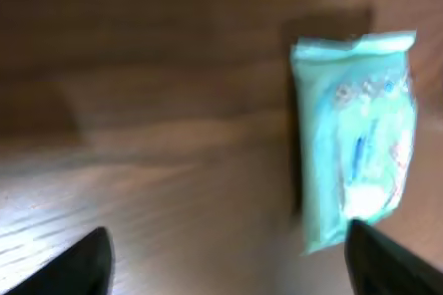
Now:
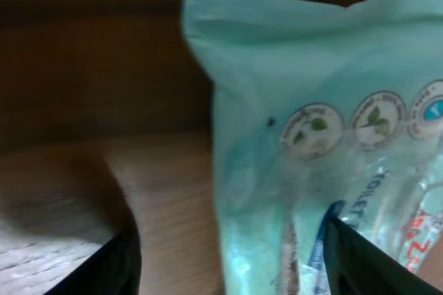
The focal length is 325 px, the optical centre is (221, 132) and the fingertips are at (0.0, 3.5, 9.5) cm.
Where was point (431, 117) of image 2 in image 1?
[387, 90]
